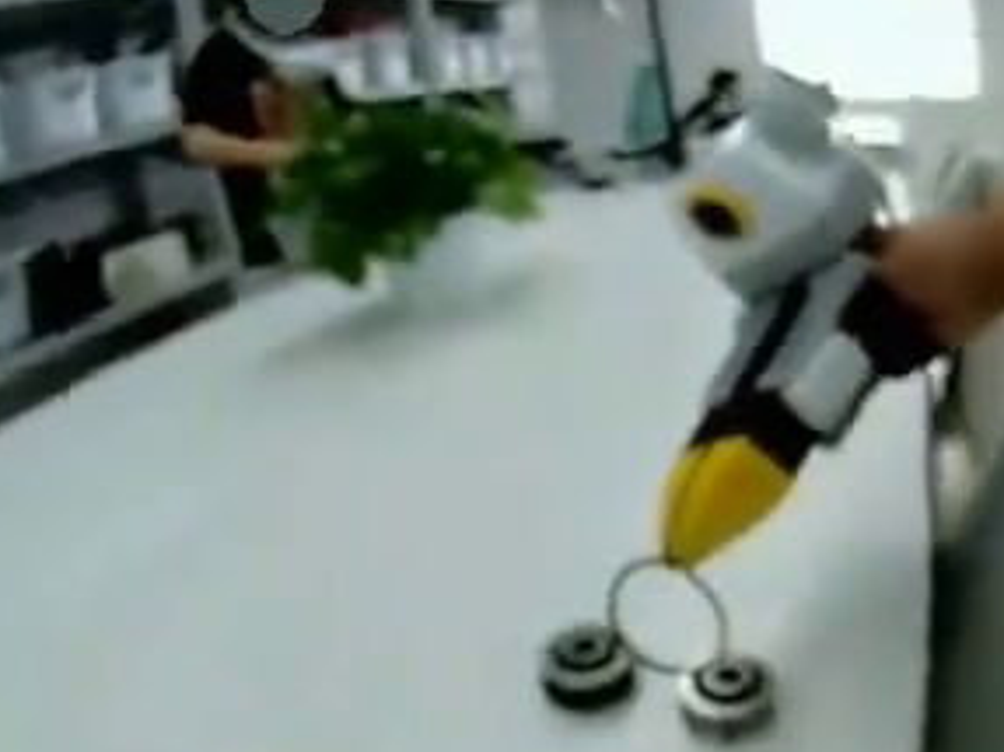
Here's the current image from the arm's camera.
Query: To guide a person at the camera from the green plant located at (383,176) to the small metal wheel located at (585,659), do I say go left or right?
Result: right
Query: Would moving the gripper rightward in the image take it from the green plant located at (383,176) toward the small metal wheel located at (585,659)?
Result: yes
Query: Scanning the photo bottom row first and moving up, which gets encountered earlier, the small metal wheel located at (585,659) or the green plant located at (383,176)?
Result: the small metal wheel
